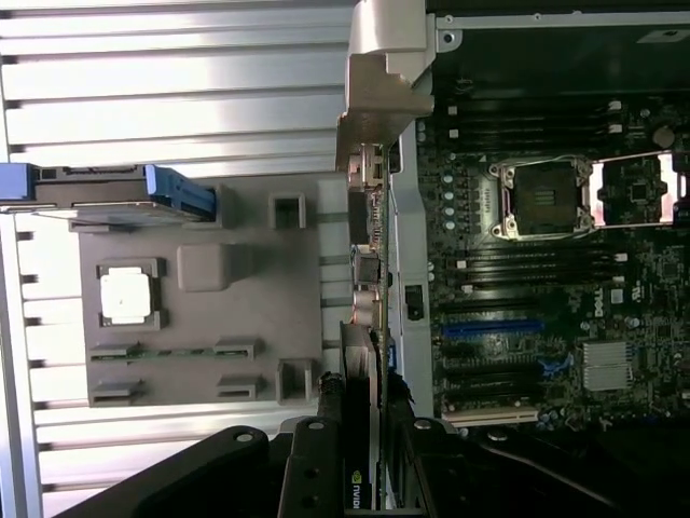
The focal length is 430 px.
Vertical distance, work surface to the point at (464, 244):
0.6 inches
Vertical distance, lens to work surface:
15.8 inches
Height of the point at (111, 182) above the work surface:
6.1 inches
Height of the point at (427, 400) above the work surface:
6.6 inches
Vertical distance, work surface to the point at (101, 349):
1.2 inches
